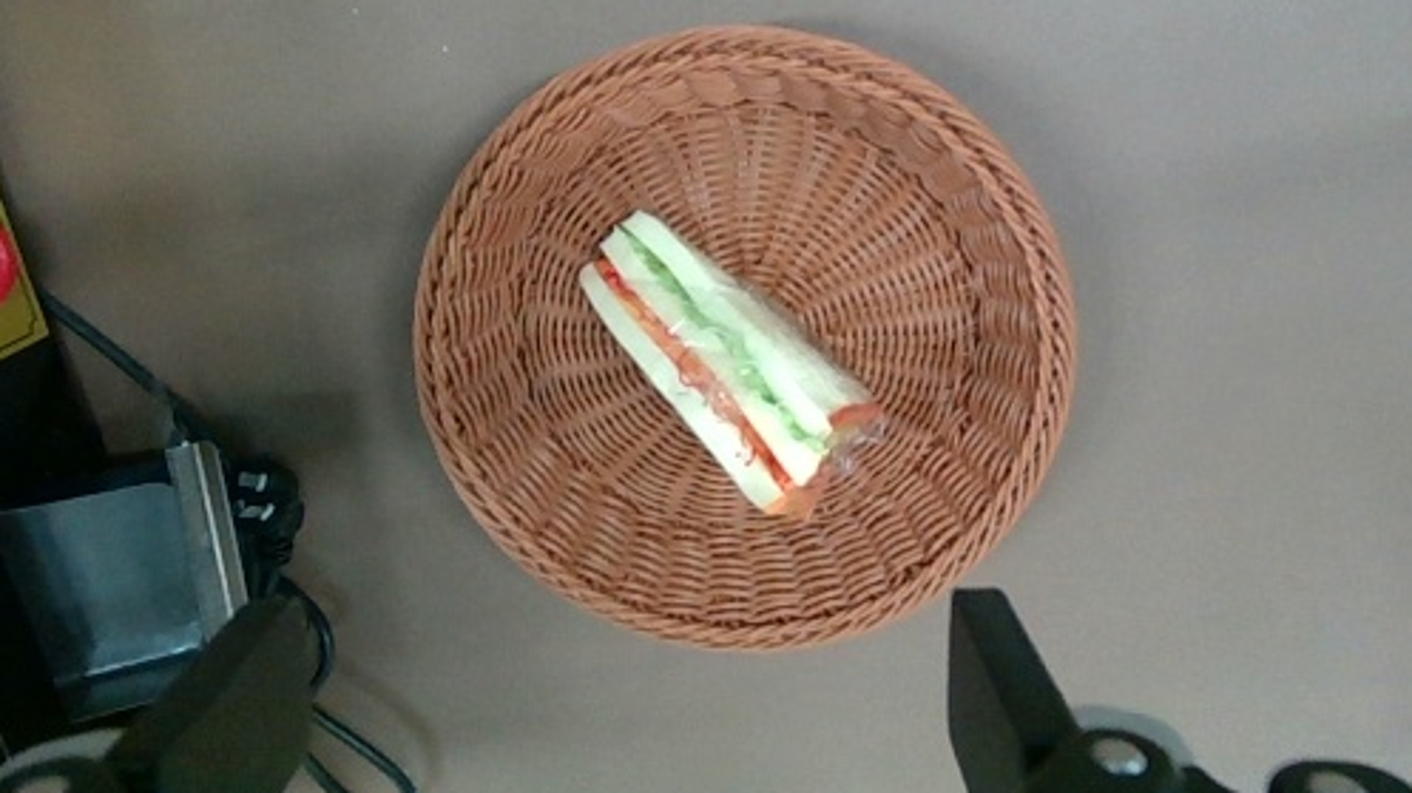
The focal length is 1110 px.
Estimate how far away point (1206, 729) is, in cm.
59.8
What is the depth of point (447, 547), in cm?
57.5
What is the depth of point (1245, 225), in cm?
53.0
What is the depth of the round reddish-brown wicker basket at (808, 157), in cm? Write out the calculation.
Physical size ≈ 29.5 cm
Opposite edges: (517, 110), (971, 565)
Size in the image = √((971 − 517)² + (565 − 110)²) = 643 px
Distance = focal length × physical size ÷ size in the image = 1110 × 29.5 ÷ 643 = 50.9 cm
